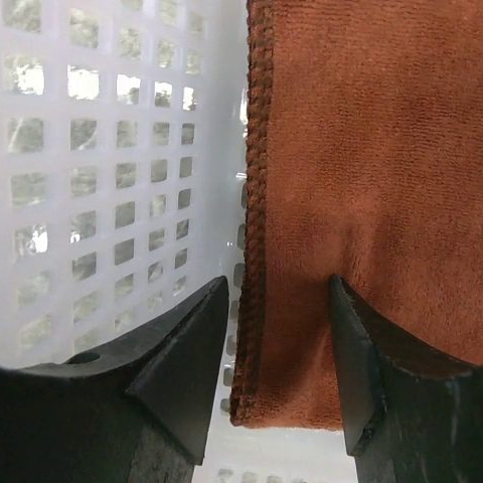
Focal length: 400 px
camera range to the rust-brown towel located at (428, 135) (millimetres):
122
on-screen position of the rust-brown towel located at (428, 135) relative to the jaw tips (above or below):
above
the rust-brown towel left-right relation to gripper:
right
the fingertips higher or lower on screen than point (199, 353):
higher
